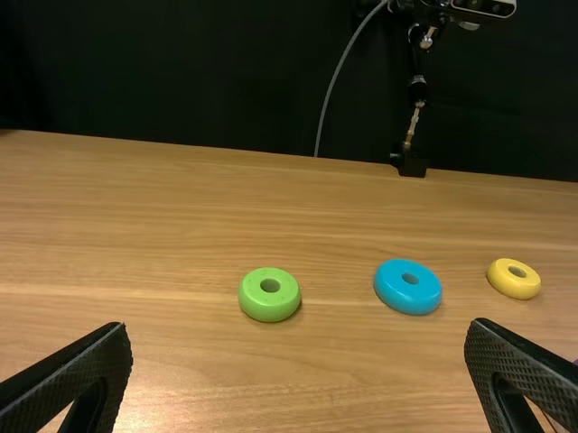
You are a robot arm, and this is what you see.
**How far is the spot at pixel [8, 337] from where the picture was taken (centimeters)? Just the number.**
24.2

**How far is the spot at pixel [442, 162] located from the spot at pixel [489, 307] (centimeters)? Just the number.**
49.4

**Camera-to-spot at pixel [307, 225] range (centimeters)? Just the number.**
42.3

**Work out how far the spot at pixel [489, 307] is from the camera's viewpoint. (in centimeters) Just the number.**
33.7

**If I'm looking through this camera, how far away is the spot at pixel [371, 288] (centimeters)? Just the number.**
33.9

